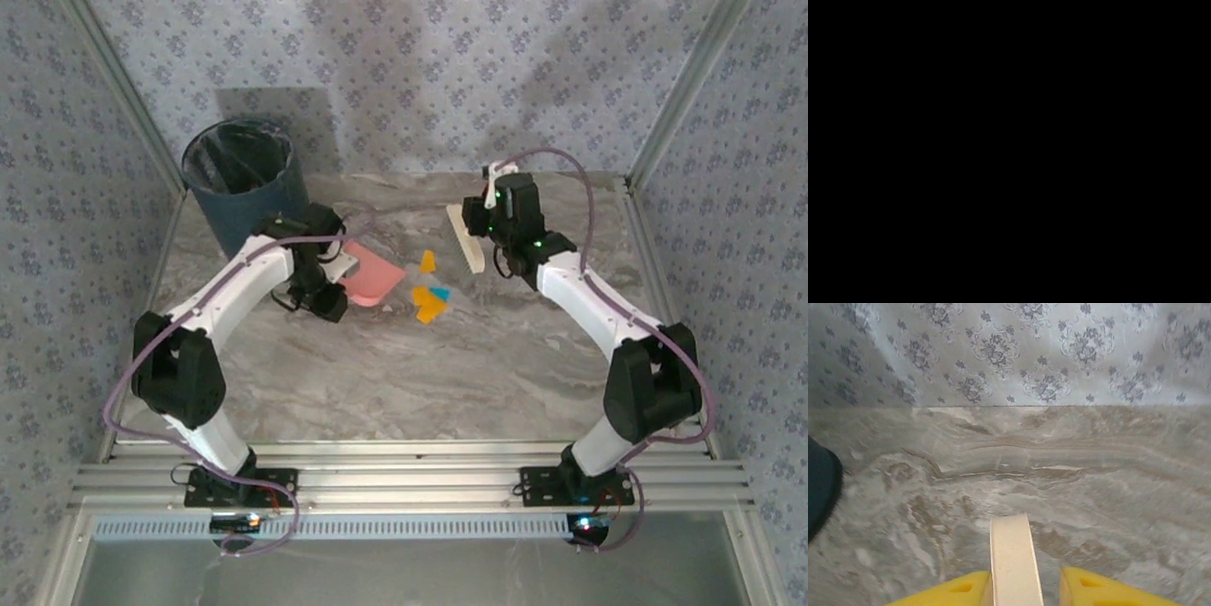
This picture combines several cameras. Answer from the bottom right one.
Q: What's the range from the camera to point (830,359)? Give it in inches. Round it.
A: Close to 20 inches.
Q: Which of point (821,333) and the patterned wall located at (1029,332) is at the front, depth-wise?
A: Going with the patterned wall located at (1029,332).
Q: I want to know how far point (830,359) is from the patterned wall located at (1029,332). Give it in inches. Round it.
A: It's about 13 inches.
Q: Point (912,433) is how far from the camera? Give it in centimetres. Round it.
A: It's about 50 centimetres away.
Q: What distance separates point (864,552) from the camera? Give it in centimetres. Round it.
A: Around 39 centimetres.
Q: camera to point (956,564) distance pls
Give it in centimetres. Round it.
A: Somewhere near 35 centimetres.
